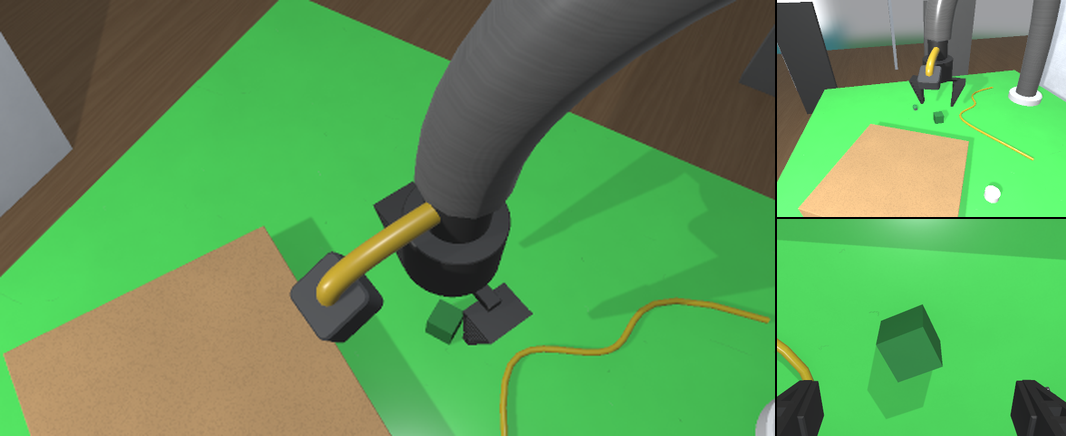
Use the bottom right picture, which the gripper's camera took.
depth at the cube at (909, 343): 5.8 in.
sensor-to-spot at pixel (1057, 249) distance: 6.0 in.
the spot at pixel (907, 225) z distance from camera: 5.7 in.
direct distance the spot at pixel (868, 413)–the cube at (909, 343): 2.7 in.
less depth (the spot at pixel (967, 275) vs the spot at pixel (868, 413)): The spot at pixel (967, 275).
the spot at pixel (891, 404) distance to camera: 7.6 in.
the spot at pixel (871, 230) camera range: 5.8 in.
